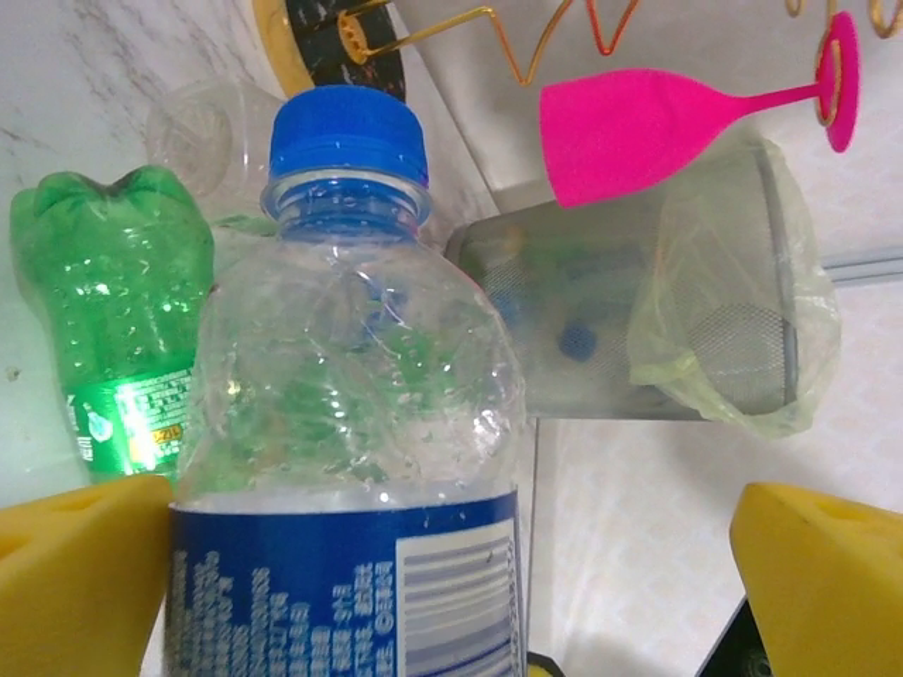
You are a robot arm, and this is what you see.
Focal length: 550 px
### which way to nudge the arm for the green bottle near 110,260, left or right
left

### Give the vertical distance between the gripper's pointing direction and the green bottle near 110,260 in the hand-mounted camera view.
0.6 cm up

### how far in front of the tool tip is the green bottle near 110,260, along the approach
about 9.8 cm

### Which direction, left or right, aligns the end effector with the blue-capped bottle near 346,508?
left

